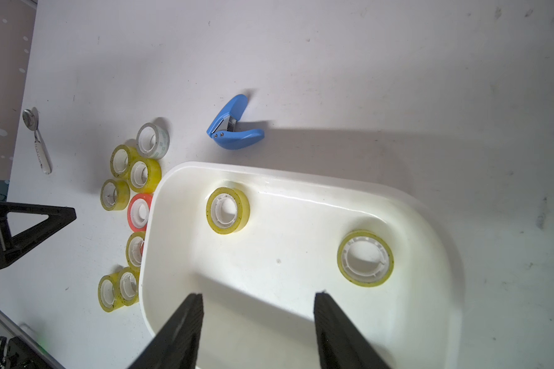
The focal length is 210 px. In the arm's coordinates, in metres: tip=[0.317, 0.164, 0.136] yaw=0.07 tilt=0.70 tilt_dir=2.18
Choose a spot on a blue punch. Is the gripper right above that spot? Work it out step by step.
Blue punch: pixel (231, 140)
Where the gripper would land: (306, 254)
Offset right in the picture ≈ -0.076 m
Offset up in the picture ≈ 0.114 m
Picture right, in the arm's axes = (cos(yaw), sin(yaw)) = (cos(0.07), sin(0.07)) = (0.998, 0.070)
Picture up, in the arm's axes = (-sin(yaw), cos(yaw)) = (-0.070, 0.998)
Move = offset right · picture right + offset up · picture up = -0.076 · (0.998, 0.070) + 0.114 · (-0.070, 0.998) = (-0.084, 0.108) m
Target = tip + move = (0.317, 0.164) + (-0.084, 0.108) = (0.233, 0.272) m
Length of the move = √((-0.084)² + 0.108²) = 0.137 m
Lined up (within 0.02 m)? 0.137 ≥ 0.02, so no
